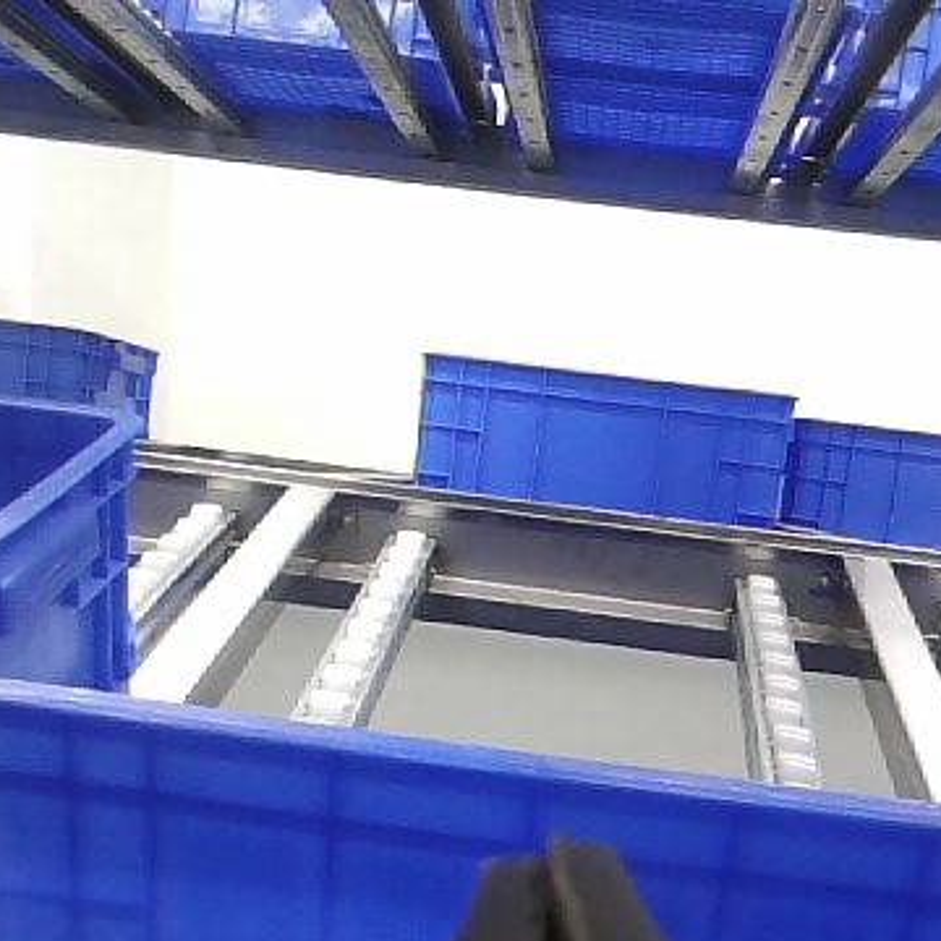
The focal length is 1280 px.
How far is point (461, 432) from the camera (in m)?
1.29
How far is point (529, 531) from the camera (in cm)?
101.3
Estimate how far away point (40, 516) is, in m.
0.59
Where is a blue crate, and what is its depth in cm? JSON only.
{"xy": [537, 432], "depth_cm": 128.9}
